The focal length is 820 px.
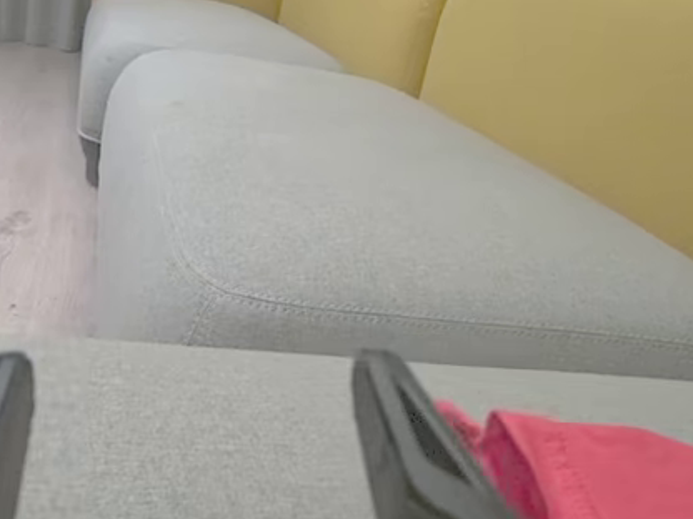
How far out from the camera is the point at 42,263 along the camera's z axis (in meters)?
1.322

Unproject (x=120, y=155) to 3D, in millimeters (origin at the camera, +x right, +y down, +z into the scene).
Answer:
(-291, -137, 1032)

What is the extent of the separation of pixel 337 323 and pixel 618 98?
67.4 centimetres

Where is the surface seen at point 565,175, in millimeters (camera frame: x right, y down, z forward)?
(288, -112, 1182)

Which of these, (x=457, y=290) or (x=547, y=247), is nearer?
(x=457, y=290)

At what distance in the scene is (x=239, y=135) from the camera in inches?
35.10

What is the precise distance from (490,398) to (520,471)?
164 millimetres

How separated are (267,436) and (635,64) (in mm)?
919

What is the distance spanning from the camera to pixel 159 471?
28.1cm

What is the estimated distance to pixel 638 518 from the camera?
0.773 ft

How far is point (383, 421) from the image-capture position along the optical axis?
0.091 m

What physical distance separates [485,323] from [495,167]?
0.409 m

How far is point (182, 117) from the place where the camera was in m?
0.973

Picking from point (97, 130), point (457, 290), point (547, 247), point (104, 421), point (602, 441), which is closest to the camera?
point (602, 441)

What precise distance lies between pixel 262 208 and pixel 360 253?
0.326ft

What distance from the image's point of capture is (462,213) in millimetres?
765

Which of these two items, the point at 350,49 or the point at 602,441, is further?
the point at 350,49

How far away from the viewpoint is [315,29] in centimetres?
232.2

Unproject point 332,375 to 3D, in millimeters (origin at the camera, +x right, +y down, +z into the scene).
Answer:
(-8, 58, 411)

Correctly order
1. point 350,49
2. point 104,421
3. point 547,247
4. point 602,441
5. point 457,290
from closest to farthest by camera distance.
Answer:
point 602,441 < point 104,421 < point 457,290 < point 547,247 < point 350,49

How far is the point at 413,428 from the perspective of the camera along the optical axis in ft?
0.301

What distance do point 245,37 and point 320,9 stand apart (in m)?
0.439

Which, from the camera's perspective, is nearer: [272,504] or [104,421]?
[272,504]
